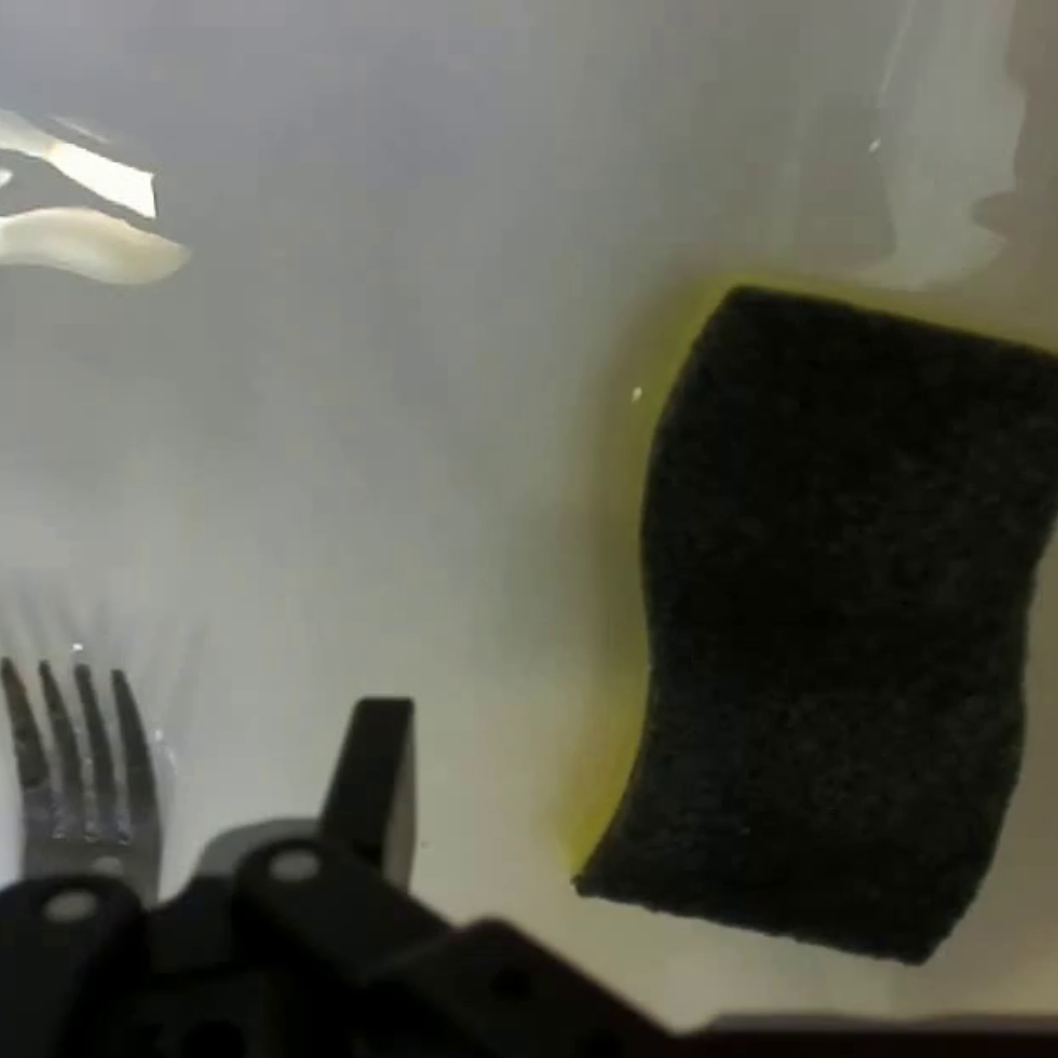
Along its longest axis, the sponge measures 11.3 cm.
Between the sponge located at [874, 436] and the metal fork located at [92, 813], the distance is 16.1 cm.
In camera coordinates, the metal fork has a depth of 24.1 cm.
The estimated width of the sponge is 6.9 cm.
